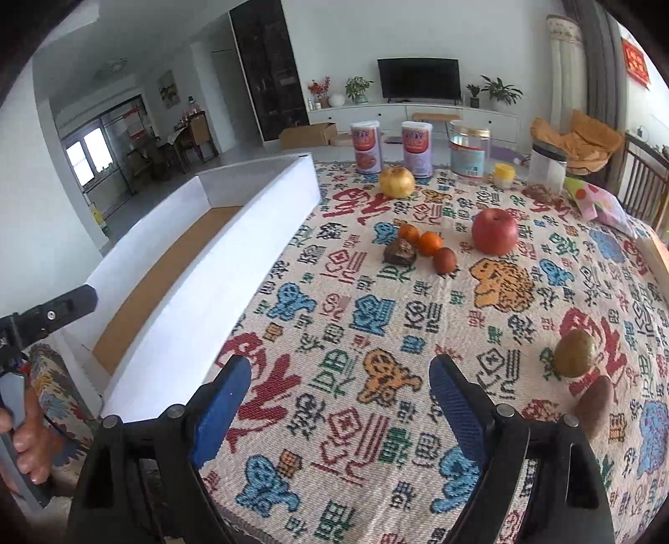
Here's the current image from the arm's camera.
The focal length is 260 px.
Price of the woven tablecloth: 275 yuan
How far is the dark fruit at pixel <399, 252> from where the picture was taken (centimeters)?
Estimated at 30.3 cm.

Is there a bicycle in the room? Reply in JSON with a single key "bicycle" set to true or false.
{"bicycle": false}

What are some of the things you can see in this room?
There is a patterned tablecloth with fruit and canisters on it, a white open box, a television, potted plants and a brown chair.

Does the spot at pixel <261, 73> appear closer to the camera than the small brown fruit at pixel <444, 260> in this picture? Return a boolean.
false

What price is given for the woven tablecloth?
The woven tablecloth is priced at 275 yuan.

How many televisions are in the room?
Just one

